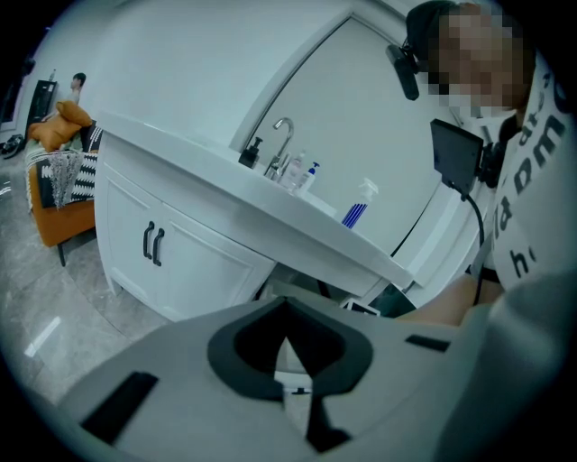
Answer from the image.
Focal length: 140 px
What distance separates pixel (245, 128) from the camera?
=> 62.6 cm
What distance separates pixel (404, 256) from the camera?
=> 100.3 cm
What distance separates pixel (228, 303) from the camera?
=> 34.5 cm
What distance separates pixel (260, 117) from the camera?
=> 67.8 cm
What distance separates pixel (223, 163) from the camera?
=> 18.6 cm
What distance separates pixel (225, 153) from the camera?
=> 55.5 cm
